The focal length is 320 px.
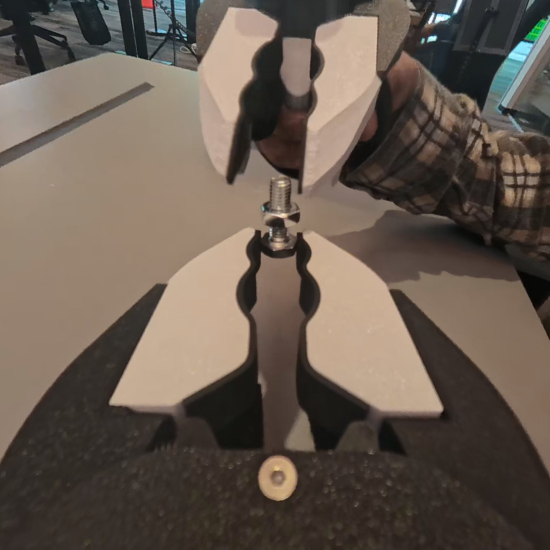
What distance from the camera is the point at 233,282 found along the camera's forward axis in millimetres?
96

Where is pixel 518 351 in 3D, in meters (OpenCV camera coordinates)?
(0.208, 0.064, 0.274)

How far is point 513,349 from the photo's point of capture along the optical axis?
0.902 ft

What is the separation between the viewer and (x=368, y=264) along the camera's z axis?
0.324 meters

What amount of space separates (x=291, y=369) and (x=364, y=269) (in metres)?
0.151

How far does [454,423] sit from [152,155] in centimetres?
44.3

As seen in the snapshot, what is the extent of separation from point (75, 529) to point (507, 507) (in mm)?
64

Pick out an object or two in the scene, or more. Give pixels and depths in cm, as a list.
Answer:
- nut [279,215]: 11.3 cm
- grey table [64,267]: 27.1 cm
- silver bolt [279,191]: 11.1 cm

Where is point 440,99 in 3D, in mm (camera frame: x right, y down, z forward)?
(134, -143, 249)

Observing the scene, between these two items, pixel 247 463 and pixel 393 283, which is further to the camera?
pixel 393 283

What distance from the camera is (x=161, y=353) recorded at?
75mm

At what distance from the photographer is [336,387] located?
68 millimetres

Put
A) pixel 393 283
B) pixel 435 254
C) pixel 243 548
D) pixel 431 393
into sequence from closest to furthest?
pixel 243 548 → pixel 431 393 → pixel 393 283 → pixel 435 254

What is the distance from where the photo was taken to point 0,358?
21.5 centimetres

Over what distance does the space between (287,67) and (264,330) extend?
0.591 ft

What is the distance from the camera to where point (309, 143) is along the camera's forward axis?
0.111m

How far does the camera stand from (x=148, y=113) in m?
0.499
